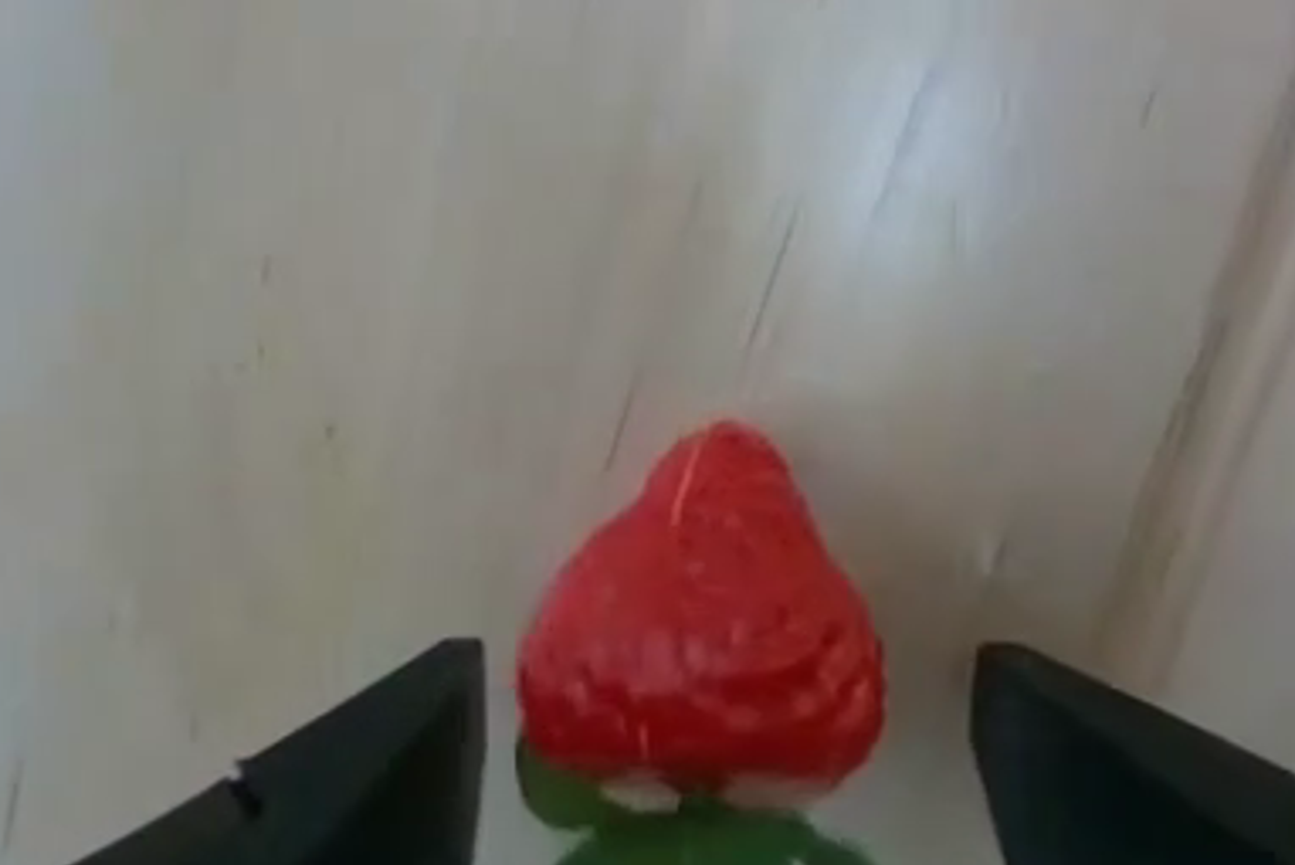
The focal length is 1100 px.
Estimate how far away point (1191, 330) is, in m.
0.11
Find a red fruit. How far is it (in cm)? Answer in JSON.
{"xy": [703, 683], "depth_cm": 8.6}
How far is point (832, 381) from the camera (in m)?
0.11
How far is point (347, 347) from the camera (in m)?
0.11
